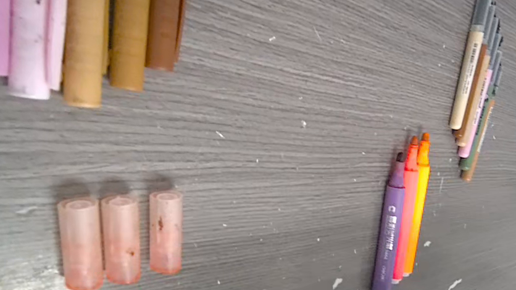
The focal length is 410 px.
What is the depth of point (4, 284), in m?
0.17
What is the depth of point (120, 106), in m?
0.18
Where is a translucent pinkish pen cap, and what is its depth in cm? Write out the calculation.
Pixel: (163, 201)
Endpoints: (165, 190), (165, 274)
Apparent span = 274 - 190 = 84 px
True span ≈ 3.9 cm
Depth = focal length × true span / apparent span = 410 × 3.9 / 84 = 19.0 cm
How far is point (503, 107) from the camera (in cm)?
45.9
